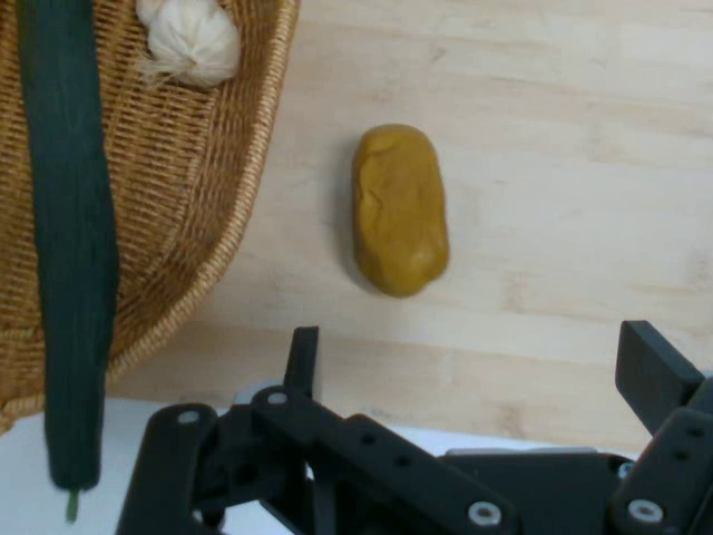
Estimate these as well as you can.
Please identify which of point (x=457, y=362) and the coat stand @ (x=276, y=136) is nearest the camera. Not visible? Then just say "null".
null
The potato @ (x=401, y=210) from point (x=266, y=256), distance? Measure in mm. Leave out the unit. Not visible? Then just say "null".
87
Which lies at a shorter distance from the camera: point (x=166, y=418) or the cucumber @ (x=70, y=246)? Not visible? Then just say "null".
point (x=166, y=418)
